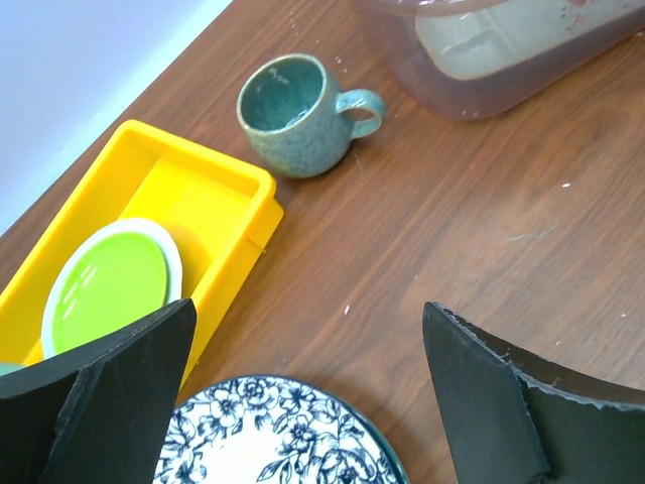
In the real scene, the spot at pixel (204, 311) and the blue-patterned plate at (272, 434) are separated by 121 mm, point to point.
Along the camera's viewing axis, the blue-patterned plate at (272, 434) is 294 mm out.
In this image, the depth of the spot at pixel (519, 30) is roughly 378 mm.
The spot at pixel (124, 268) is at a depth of 413 mm.
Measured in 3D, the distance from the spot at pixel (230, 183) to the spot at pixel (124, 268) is 144 mm.
